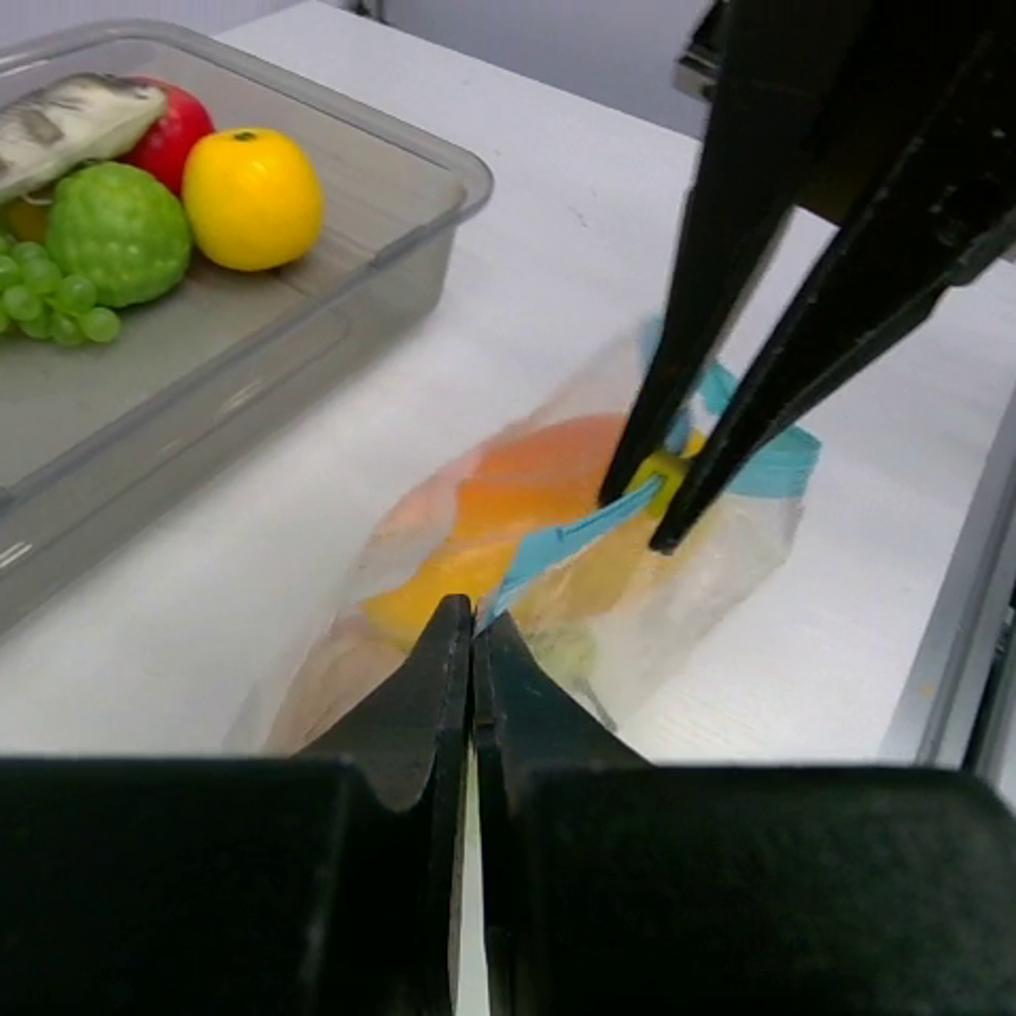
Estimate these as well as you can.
Is the yellow fruit at x=253, y=185 more than 15 cm in width? Reply YES or NO.
NO
Estimate the distance from the camera to the toy fish. Give it in cm. Use a full sentence.
From where the picture was taken, the toy fish is about 43 cm away.
Work out how far the toy fish at x=88, y=117 is from the yellow fruit at x=253, y=185. Give it in cm. Use a full sentence.
The estimated distance from the yellow fruit at x=253, y=185 to the toy fish at x=88, y=117 is 9 cm.
